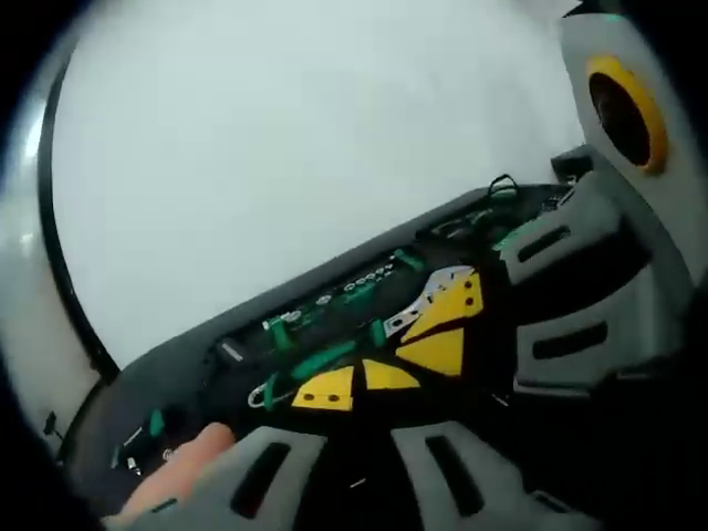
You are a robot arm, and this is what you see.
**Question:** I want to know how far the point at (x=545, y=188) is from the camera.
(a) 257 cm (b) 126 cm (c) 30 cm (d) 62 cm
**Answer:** (c)

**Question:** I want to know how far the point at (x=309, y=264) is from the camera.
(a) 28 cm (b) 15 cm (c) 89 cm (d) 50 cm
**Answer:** (d)

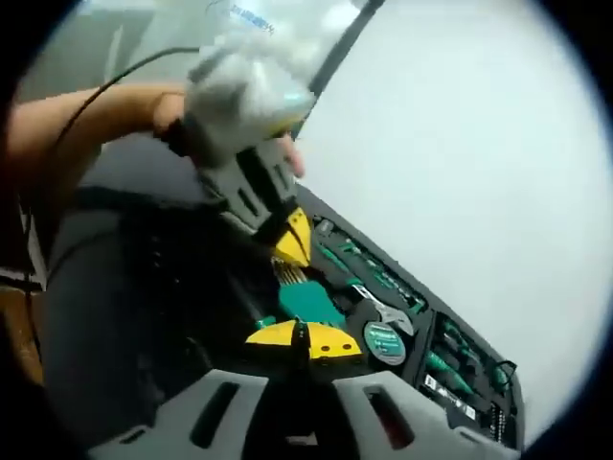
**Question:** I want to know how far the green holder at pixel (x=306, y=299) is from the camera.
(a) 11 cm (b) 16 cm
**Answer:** (b)

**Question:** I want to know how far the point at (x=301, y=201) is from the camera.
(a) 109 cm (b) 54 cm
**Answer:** (b)

